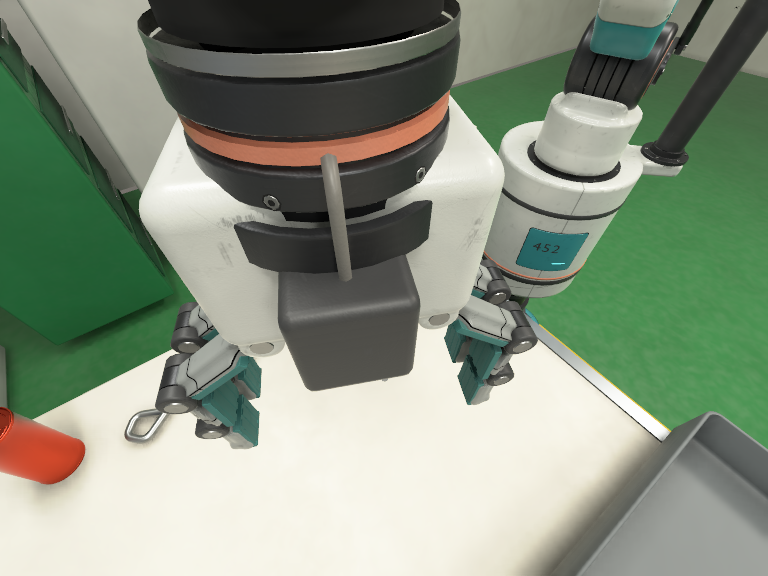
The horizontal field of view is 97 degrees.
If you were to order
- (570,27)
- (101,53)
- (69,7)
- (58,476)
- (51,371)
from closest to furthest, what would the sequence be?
(58,476)
(69,7)
(101,53)
(51,371)
(570,27)

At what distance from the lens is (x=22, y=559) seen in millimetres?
424

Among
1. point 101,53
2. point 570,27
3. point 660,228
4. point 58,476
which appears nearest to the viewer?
point 58,476

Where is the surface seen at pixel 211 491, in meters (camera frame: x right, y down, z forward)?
(-0.238, 0.281, 0.470)

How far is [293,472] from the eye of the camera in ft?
1.593

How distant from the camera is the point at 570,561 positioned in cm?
39.5

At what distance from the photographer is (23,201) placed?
3.667ft

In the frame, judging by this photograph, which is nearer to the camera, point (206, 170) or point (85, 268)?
point (206, 170)

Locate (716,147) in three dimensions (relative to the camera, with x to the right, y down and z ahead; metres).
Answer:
(2.685, -1.134, 2.750)

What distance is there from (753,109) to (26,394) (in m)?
5.695

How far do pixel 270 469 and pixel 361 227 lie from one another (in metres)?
0.521

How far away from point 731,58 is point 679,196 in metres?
2.270

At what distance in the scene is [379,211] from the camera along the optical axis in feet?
0.259

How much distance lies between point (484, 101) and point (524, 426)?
11.591 ft

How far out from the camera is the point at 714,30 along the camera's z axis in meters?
3.850

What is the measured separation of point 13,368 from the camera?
151.2 centimetres

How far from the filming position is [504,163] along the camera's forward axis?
73.8cm

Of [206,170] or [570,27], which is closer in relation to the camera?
[206,170]

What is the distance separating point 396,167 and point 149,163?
1.814 meters

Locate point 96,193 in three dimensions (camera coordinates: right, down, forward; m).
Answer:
(-1.034, -0.340, 1.225)

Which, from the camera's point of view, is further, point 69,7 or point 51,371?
point 51,371

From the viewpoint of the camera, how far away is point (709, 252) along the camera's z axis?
1.980 m

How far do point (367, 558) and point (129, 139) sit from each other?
1682 mm
